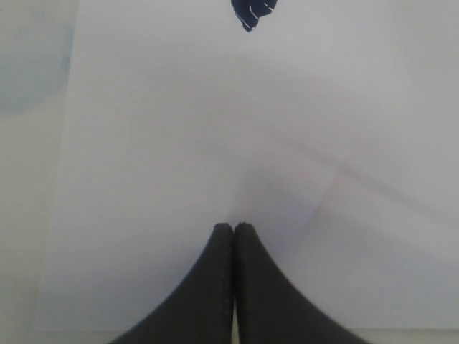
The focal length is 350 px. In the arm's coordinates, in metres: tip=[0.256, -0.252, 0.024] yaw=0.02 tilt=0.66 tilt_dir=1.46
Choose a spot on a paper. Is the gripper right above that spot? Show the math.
Paper: at (215, 144)
Where the gripper would land: (228, 251)
Offset right in the picture ≈ -0.006 m
Offset up in the picture ≈ 0.042 m
Picture right, in the arm's axes = (cos(yaw), sin(yaw)) = (cos(0.02), sin(0.02)) = (1.000, 0.020)
Picture up, in the arm's axes = (-sin(yaw), cos(yaw)) = (-0.020, 1.000)
Move = offset right * picture right + offset up * picture up = -0.006 * (1.000, 0.020) + 0.042 * (-0.020, 1.000) = (-0.007, 0.042) m
New position = tip + move = (0.256, -0.252) + (-0.007, 0.042) = (0.249, -0.210) m
Length of the move = sqrt((-0.007)^2 + 0.042^2) = 0.043 m
Lined up (within 0.02 m)? 0.043 >= 0.02, so no
